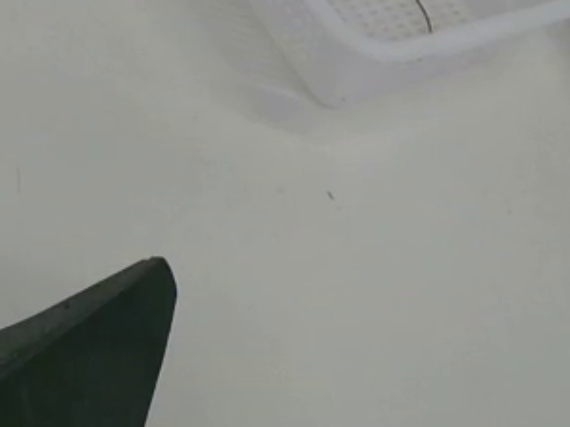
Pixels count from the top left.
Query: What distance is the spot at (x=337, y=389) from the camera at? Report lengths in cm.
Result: approximately 42.5 cm
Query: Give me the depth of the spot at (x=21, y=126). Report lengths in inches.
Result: approximately 18.3 in
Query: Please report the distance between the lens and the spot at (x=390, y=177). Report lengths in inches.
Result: approximately 20.3 in
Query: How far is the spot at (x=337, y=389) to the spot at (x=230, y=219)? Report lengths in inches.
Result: approximately 4.8 in
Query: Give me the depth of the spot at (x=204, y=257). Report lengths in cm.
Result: approximately 44.9 cm
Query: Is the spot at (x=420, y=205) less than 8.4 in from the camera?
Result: no
